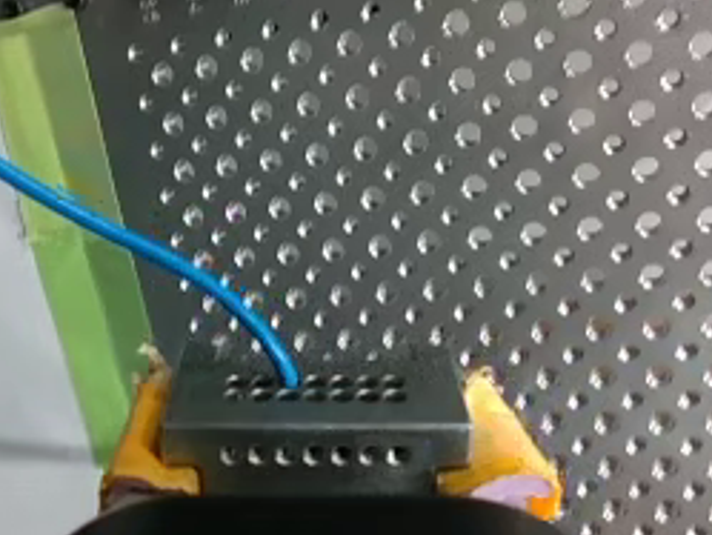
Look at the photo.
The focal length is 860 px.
Prompt: From where this photo was taken, how far away is the spot at column 58, row 256?
Response: 39.0 centimeters

Prompt: distance the connector located at column 315, row 413 and the spot at column 310, row 476
Response: 0.9 centimeters

Prompt: How far does the connector located at column 315, row 413 lie from the point of view of this shot?
Response: 11.3 centimeters

